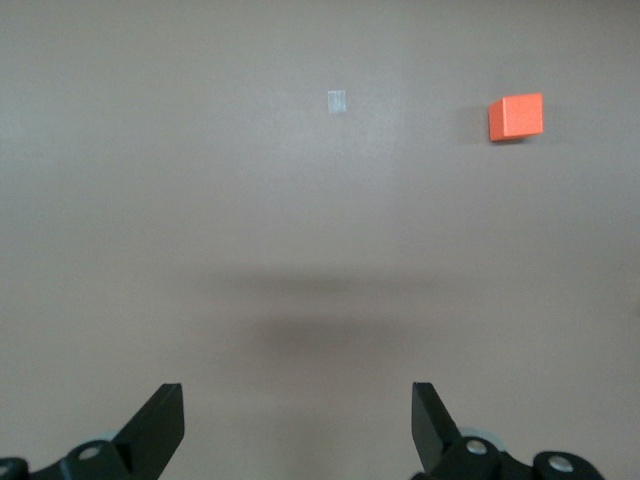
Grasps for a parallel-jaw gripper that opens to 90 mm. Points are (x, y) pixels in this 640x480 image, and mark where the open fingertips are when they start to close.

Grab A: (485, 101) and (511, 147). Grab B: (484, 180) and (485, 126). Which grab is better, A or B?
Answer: A

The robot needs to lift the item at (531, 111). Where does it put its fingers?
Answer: [[498, 88], [520, 150]]

